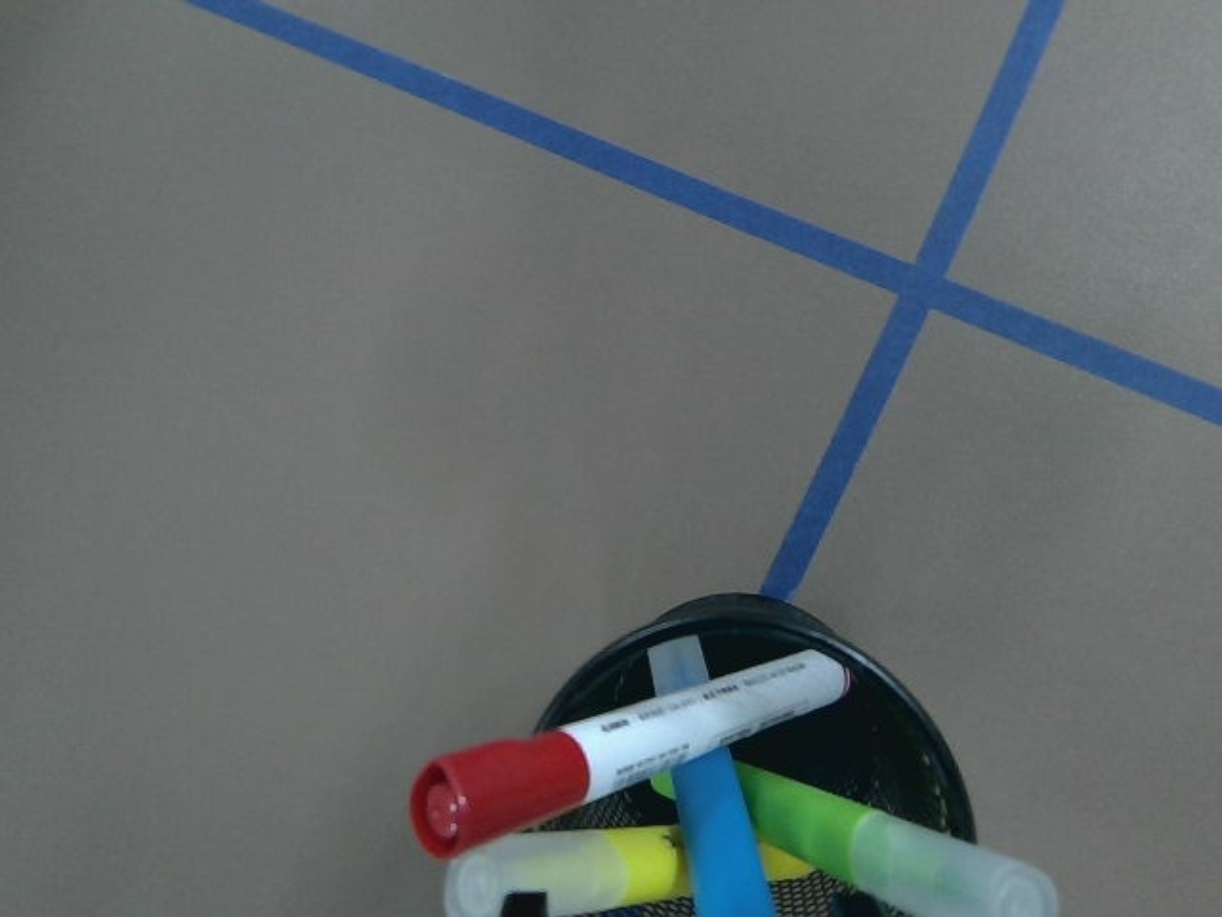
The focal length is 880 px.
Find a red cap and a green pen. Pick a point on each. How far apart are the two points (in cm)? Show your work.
Red cap: at (478, 793), depth: about 13.5 cm
Green pen: at (919, 870), depth: about 14.2 cm
Difference in the image plane: about 7.2 cm
Depth difference = 14.2 - 13.5 = 0.7 cm
Straight-line distance = sqrt(difference in the image plane^2 + depth difference^2) = sqrt(7.2^2 + 0.7^2) = 7.2 cm
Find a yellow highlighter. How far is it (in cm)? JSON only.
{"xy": [617, 868], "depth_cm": 15.9}
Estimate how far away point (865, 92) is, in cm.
27.5
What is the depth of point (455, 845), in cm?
13.6
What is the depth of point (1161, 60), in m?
0.263
